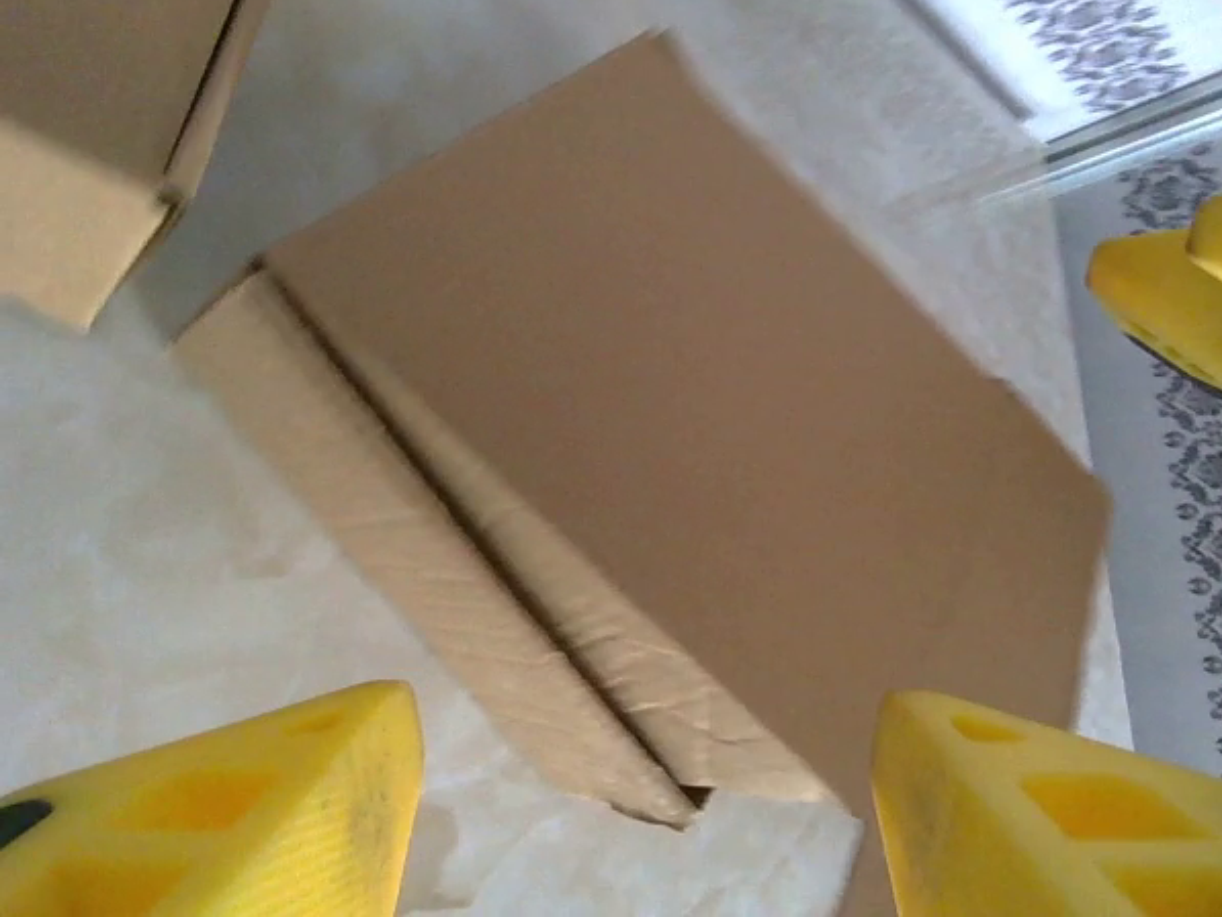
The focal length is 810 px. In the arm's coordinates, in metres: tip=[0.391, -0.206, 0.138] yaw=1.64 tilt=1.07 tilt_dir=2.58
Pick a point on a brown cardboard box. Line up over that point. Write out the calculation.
Brown cardboard box: pixel (125, 27)
Spot straight below the gripper: (246, 712)
Gap right in the image ≈ -0.058 m
Gap up in the image ≈ 0.103 m
Image right, in the arm's axes = (cos(yaw), sin(yaw)) = (cos(1.64), sin(1.64)) = (-0.069, 0.998)
Image up, in the arm's axes = (-sin(yaw), cos(yaw)) = (-0.998, -0.069)
Move = gap right · image right + gap up · image up = -0.058 · (-0.069, 0.998) + 0.103 · (-0.998, -0.069) = (-0.099, -0.065) m
New position = tip + move = (0.391, -0.206) + (-0.099, -0.065) = (0.292, -0.271) m
Distance to move = √((-0.099)² + (-0.065)²) = 0.118 m
Already lined up (within 0.02 m)? 0.118 ≥ 0.02, so no
